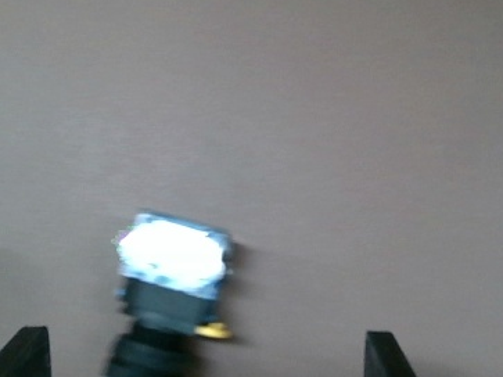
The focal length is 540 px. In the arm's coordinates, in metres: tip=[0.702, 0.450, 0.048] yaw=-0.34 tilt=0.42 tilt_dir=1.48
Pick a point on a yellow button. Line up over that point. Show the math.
Yellow button: pixel (158, 345)
Spot straight below the gripper: (233, 334)
Error right in the picture: about -0.023 m
Error up in the picture: about -0.002 m
Picture right, in the arm's axes = (cos(yaw), sin(yaw)) = (cos(-0.34), sin(-0.34)) = (0.943, -0.333)
Picture up, in the arm's axes = (-sin(yaw), cos(yaw)) = (0.333, 0.943)
Move = error right * picture right + error up * picture up = -0.023 * (0.943, -0.333) + (-0.002) * (0.333, 0.943) = (-0.022, 0.006) m
New position = tip + move = (0.702, 0.450) + (-0.022, 0.006) = (0.680, 0.456) m
Length of the move = sqrt((-0.022)^2 + 0.006^2) = 0.023 m
Lined up to begin with (within 0.02 m)? 0.023 >= 0.02, so no
